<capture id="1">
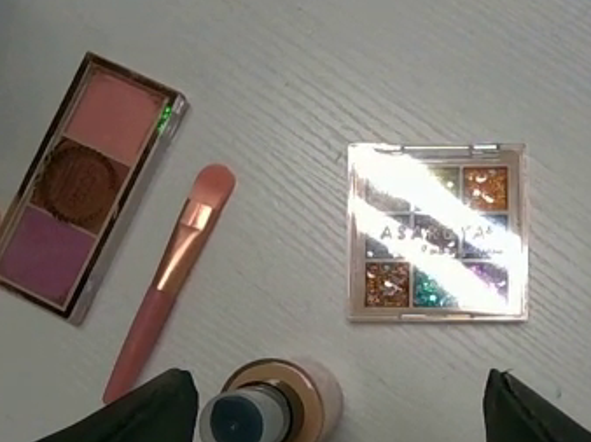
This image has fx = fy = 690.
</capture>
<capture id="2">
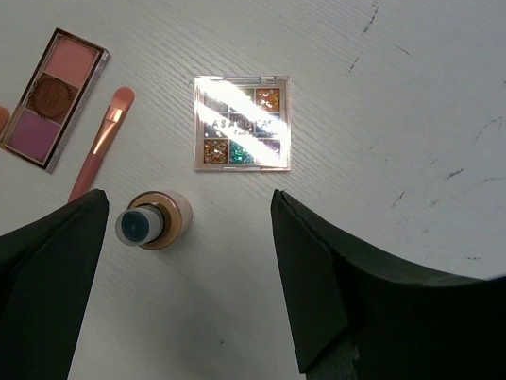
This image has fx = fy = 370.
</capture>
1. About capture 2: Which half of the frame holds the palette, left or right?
left
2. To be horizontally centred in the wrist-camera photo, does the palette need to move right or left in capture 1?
left
